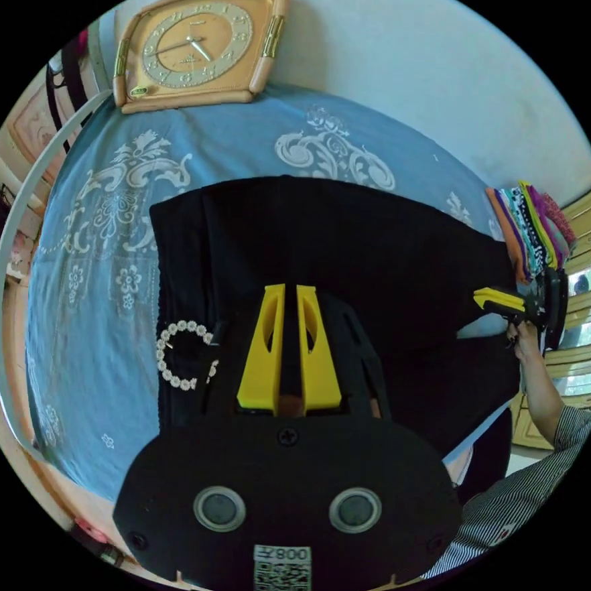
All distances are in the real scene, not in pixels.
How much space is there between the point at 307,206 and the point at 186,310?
0.650ft

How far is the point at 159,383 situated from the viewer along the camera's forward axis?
0.563 feet

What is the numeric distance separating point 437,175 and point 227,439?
2.242 ft

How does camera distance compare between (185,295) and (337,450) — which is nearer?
(337,450)

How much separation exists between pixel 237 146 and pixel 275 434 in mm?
375

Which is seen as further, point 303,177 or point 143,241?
point 303,177

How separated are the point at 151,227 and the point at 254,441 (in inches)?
10.94

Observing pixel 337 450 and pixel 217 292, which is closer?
pixel 337 450

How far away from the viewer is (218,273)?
0.605 ft

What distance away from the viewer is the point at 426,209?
12.77 inches

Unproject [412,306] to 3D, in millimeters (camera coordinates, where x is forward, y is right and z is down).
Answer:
(261, 181, 17)

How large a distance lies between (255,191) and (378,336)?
244 mm

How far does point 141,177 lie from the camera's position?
0.676 feet

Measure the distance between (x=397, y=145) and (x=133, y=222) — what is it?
2.004ft

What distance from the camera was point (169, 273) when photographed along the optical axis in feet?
0.57

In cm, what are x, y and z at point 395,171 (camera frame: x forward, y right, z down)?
(33.4, 22.7, -27.4)

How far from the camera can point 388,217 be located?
11.28 inches

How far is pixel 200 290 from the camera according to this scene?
0.589 feet

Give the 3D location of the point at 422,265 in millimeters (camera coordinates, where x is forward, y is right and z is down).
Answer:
(285, 222, -51)

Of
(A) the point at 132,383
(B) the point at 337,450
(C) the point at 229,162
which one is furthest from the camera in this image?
(C) the point at 229,162

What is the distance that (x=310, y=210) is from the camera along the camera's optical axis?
0.24m

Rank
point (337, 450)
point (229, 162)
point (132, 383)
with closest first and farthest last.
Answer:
point (337, 450)
point (132, 383)
point (229, 162)

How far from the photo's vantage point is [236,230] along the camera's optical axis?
0.19 meters
